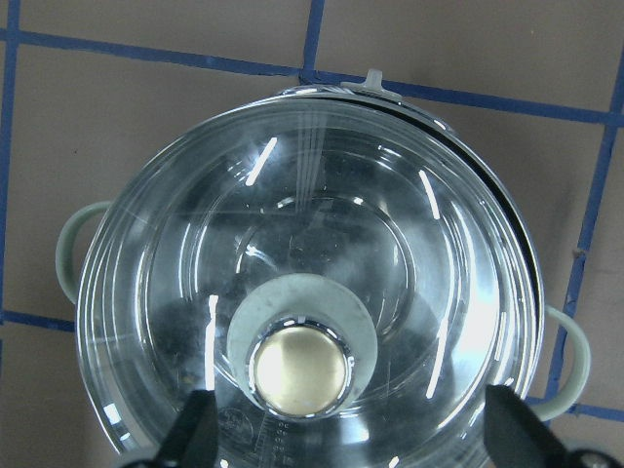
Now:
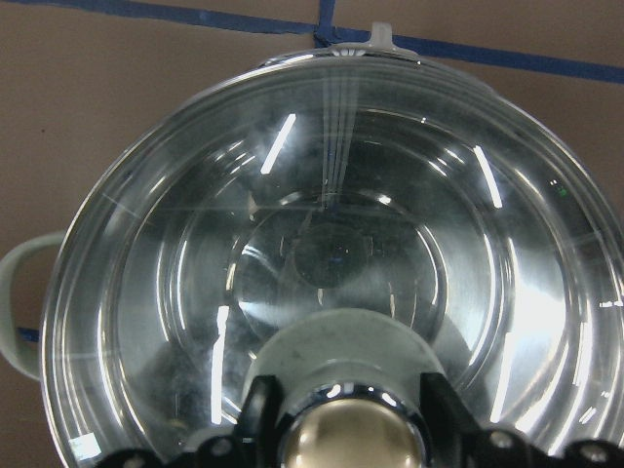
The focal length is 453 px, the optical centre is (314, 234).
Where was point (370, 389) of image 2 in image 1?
[318, 324]
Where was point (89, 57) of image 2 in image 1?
[115, 91]
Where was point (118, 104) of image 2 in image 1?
[138, 130]
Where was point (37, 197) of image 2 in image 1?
[68, 206]
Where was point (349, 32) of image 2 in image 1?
[327, 75]
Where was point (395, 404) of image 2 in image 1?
[335, 336]
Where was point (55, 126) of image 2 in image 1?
[85, 147]
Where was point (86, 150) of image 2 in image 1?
[110, 167]
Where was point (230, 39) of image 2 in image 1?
[231, 79]
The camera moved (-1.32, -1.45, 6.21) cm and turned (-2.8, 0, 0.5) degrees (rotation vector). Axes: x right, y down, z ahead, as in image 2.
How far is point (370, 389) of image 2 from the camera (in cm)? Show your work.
In image 1: (318, 324)
Lens distortion: small
Corrected for the turn = (318, 324) rotated by (2.8, 0, -0.5) degrees = (319, 301)
Disparity in y = 301 - 389 = -88 px
Pixels from centre = 301 - 234 = 67 px
Depth = (focal length * move down - pixels from centre * move ahead) / disparity = (453 * (-1.45) - 67 * 6.21) / (-88) = (-656.85 - 416.07) / (-88) = -1072.92 / (-88) = 12.2 cm
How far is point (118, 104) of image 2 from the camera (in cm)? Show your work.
In image 1: (138, 130)
Lens distortion: small
Corrected for the turn = (138, 130) rotated by (2.8, 0, -0.5) degrees = (135, 108)
Disparity in x = 135 - 118 = 17 px
Pixels from centre = 135 - 314 = -179 px
Depth = (focal length * move right - pixels from centre * move ahead) / disparity = (453 * (-1.32) - (-179) * 6.21) / 17 = (-597.96 - (-1111.59)) / 17 = 513.63 / 17 = 30.2 cm
